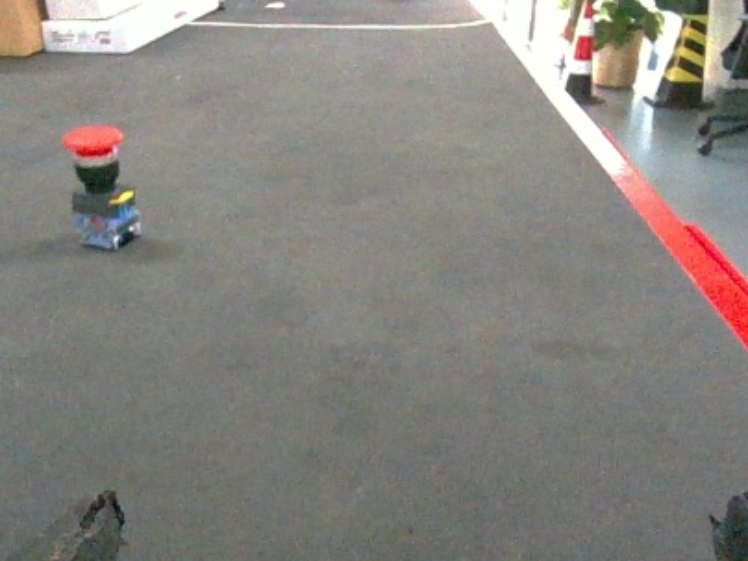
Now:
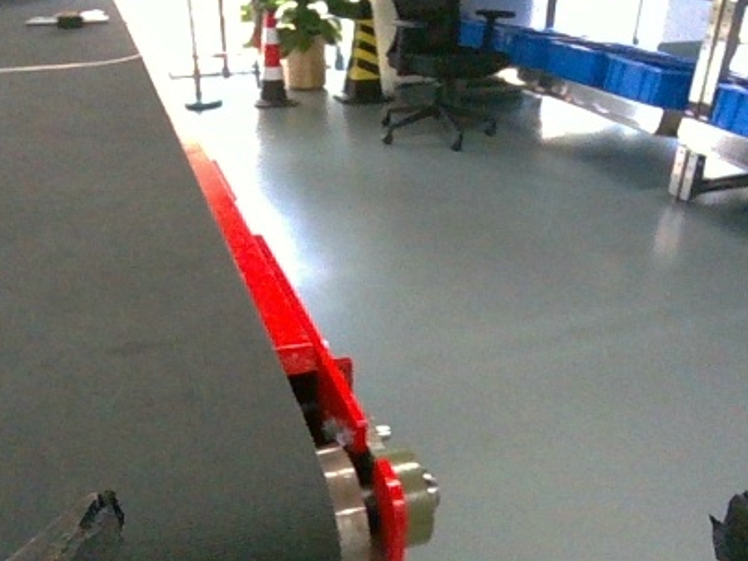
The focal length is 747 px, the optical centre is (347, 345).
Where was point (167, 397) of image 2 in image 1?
[630, 427]
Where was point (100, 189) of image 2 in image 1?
[474, 149]
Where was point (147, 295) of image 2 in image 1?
[562, 280]
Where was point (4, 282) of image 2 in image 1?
[383, 237]
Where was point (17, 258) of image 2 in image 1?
[394, 212]
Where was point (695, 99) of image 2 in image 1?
out of view
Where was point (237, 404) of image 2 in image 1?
[744, 462]
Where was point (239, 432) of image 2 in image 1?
out of view
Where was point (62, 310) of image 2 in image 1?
[457, 281]
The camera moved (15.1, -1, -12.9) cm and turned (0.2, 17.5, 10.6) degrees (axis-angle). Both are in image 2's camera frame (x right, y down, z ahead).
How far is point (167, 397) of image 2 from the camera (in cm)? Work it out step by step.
In image 1: (630, 427)
Lens distortion: small
With the camera's turn undone = (630, 427) rotated by (-0.2, -17.5, -10.6) degrees = (400, 394)
Parallax in x = 400 - 167 = 233 px
Pixels from centre = 400 - 347 = 53 px
Depth = (focal length * move right - pixels from centre * move ahead) / parallax = (747 * 15.1 - 53 * (-12.9)) / 233 = (11279.7 - (-683.7)) / 233 = 11963.4 / 233 = 51.3 cm
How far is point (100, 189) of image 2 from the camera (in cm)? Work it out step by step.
In image 1: (474, 149)
Lens distortion: small
With the camera's turn undone = (474, 149) rotated by (-0.2, -17.5, -10.6) degrees = (207, 152)
Parallax in x = 207 - 100 = 107 px
Pixels from centre = 207 - 347 = -140 px
Depth = (focal length * move right - pixels from centre * move ahead) / parallax = (747 * 15.1 - (-140) * (-12.9)) / 107 = (11279.7 - 1806) / 107 = 9473.7 / 107 = 88.5 cm
